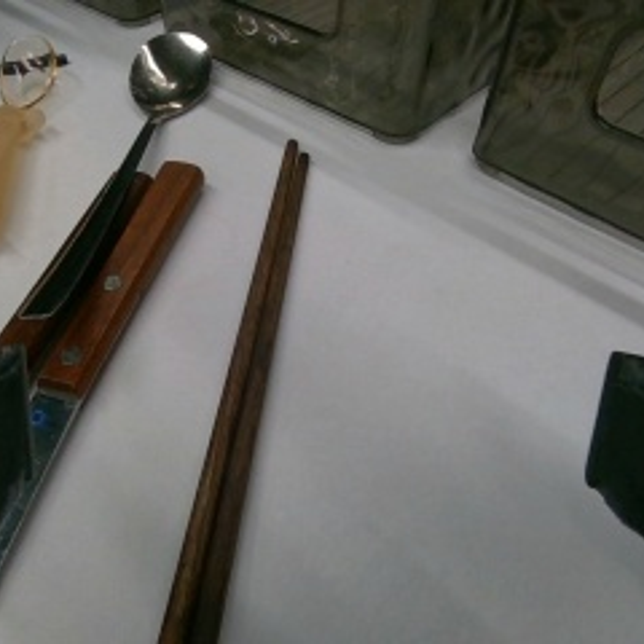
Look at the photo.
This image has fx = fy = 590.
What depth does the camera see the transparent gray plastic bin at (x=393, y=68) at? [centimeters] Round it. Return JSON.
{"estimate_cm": 21}
